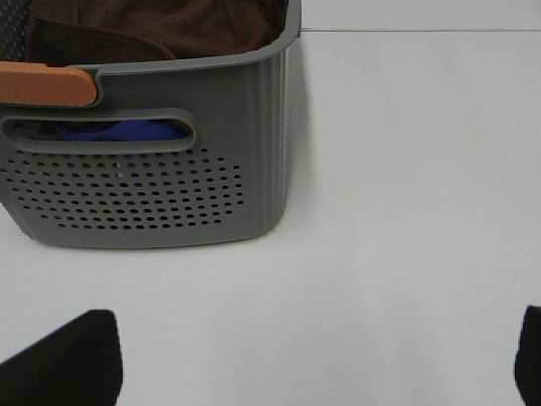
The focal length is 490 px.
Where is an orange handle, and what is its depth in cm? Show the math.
Location: (45, 84)
Edges: (47, 106), (49, 67)
Apparent size = sqrt((49 - 47)^2 + (106 - 67)^2) = 39 px
Physical size ≈ 2.4 cm
Distance = focal length * physical size / apparent size = 490 * 2.4 / 39 = 30.2 cm
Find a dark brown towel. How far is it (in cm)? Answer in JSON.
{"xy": [162, 24], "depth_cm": 51.4}
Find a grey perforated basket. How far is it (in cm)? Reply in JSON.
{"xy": [152, 186], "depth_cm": 37.1}
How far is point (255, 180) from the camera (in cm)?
39.0
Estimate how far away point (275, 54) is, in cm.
30.7
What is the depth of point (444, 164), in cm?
53.1
